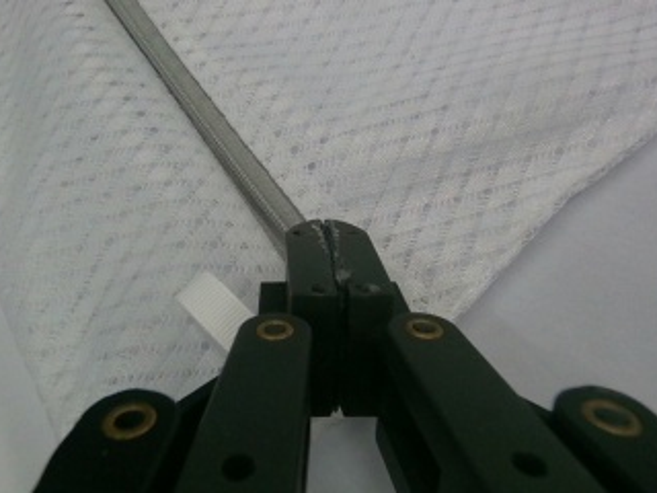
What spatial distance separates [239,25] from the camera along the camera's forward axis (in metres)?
0.155

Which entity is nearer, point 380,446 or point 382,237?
point 380,446

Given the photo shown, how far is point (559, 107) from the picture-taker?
11.2 cm

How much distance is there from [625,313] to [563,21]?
0.093 meters

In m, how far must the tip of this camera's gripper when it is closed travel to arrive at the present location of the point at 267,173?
0.032

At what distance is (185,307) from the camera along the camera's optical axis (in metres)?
0.088

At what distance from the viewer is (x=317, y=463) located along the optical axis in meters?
0.096

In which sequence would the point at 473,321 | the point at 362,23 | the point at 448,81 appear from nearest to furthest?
the point at 473,321
the point at 448,81
the point at 362,23

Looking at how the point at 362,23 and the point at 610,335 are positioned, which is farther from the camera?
the point at 362,23

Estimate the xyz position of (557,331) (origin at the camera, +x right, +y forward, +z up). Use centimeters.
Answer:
(5.0, 10.2, -1.9)

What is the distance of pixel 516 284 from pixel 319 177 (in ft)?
0.172

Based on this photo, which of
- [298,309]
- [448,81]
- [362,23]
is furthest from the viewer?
[362,23]

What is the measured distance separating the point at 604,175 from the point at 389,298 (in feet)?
0.245

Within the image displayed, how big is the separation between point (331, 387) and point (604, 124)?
0.312 ft

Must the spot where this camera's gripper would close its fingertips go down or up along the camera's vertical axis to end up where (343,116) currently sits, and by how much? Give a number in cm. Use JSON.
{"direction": "up", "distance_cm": 4.4}

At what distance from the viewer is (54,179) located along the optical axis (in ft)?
0.396

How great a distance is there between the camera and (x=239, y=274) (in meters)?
0.099

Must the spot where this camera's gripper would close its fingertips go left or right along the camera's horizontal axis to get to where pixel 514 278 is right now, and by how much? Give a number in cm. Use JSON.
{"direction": "right", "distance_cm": 4.1}

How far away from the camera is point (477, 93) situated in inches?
4.96

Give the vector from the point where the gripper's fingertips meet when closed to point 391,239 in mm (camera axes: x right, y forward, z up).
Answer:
(13, -13, 10)

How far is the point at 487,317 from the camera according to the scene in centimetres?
10.0

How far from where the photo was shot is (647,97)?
0.122 metres

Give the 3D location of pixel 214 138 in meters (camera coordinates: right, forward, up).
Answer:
(-0.032, 0.123, 0.030)

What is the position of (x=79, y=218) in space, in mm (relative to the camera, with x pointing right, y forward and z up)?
(-65, 110, 7)

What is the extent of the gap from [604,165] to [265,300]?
9.0 centimetres

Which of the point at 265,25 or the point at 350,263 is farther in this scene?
the point at 265,25
